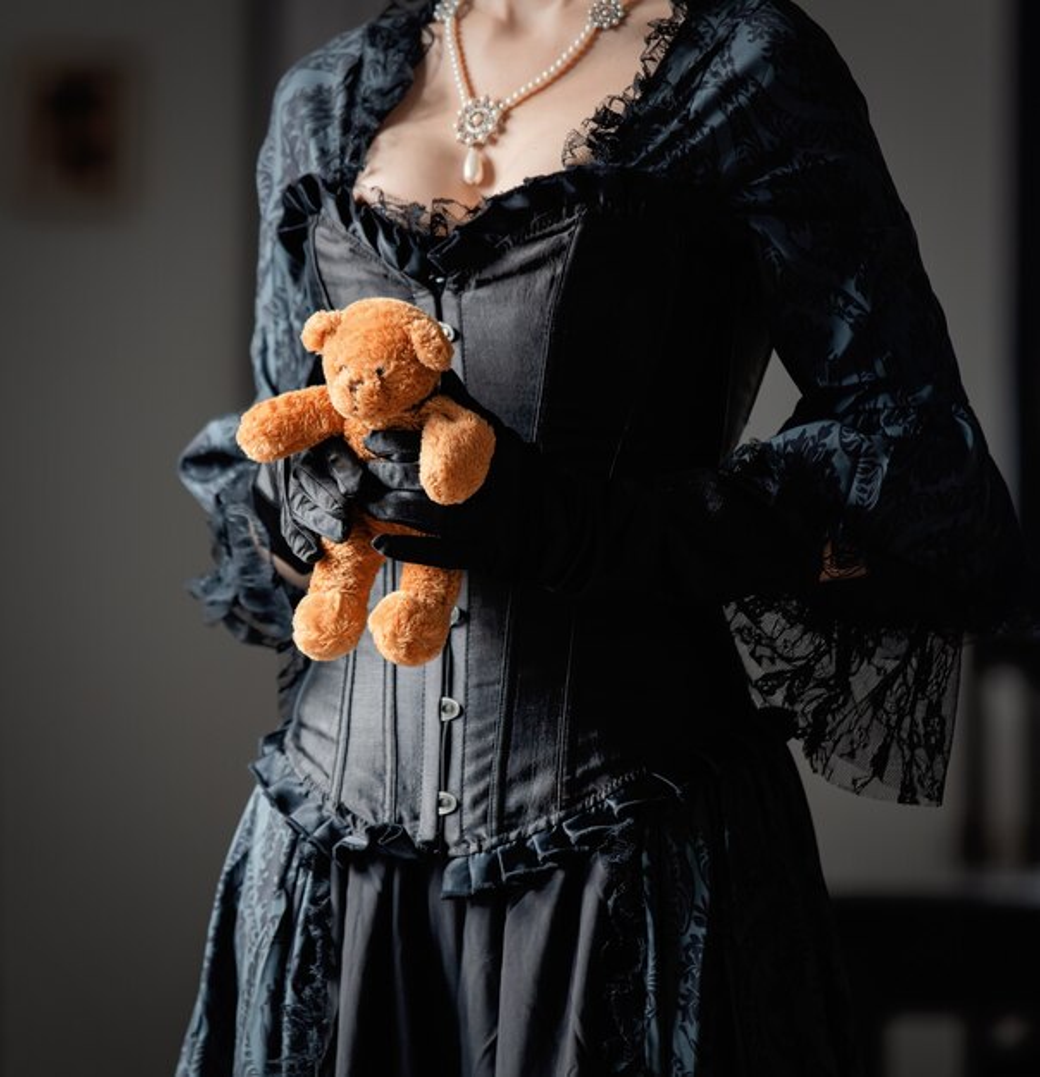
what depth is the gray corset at Roughly 1.27 metres from the viewpoint.
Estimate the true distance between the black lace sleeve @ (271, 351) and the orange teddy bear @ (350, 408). 0.34 metres
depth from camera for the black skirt I'd estimate 1.22 metres.
